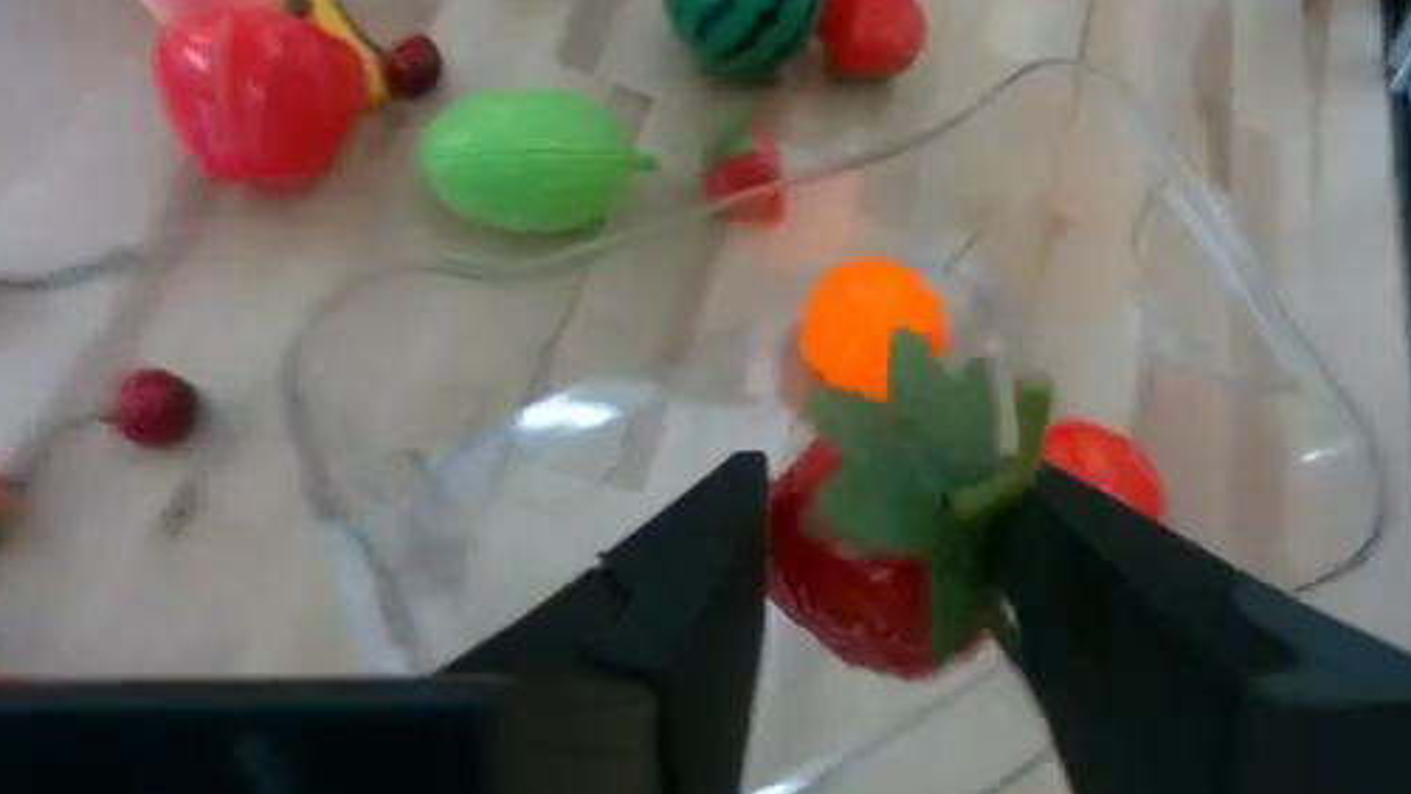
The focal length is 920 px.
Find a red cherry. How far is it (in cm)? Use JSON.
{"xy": [156, 409], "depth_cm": 25.9}
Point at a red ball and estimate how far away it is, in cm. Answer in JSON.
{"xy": [412, 60], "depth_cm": 32.6}
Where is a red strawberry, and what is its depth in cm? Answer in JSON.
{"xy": [874, 23], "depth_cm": 36.9}
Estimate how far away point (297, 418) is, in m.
0.285
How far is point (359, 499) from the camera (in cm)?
28.1
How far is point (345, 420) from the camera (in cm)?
28.9
